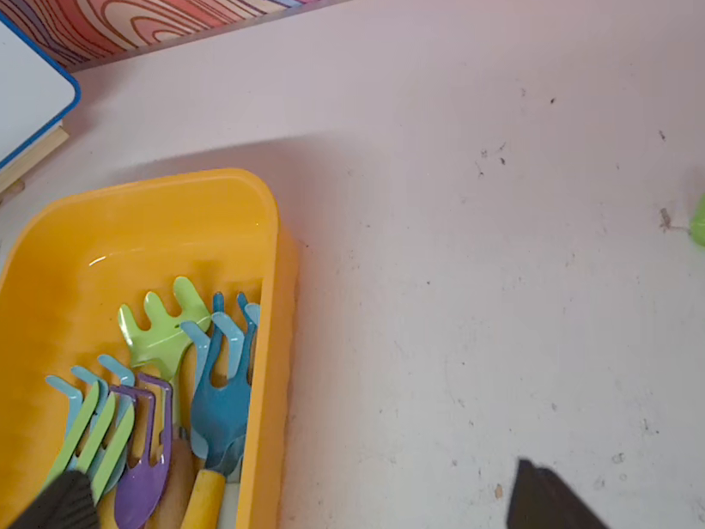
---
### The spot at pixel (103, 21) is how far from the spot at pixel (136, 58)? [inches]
2.4

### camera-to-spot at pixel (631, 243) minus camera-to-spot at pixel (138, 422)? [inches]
-2.5

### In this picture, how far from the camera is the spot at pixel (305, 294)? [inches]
17.0

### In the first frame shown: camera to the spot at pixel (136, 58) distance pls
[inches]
24.1

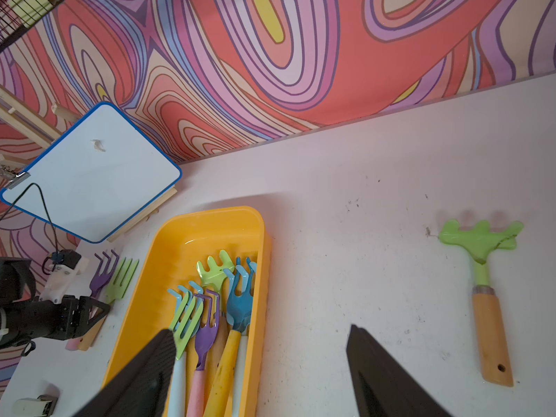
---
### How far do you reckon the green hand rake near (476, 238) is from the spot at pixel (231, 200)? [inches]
16.6

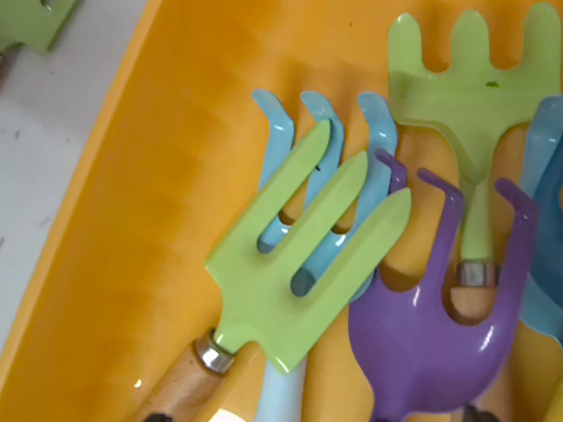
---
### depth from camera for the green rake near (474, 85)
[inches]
8.5

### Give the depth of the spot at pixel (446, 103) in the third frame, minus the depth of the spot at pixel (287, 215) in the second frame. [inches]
-9.1

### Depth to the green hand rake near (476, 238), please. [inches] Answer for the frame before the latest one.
12.4

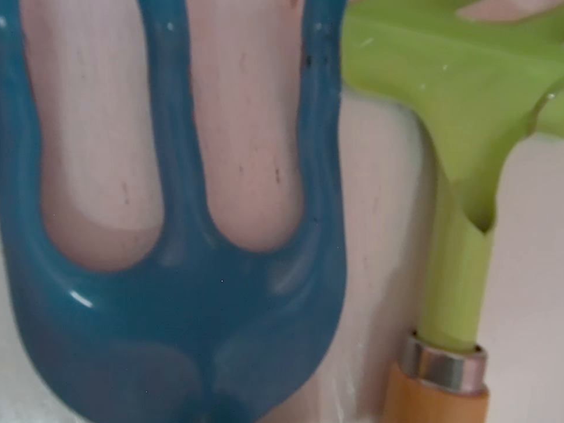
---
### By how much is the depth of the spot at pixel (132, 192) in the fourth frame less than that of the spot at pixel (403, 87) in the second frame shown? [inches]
14.7

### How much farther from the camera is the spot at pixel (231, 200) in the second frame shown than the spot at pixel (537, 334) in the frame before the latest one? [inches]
12.8

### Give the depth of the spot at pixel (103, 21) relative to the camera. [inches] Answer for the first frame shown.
24.2

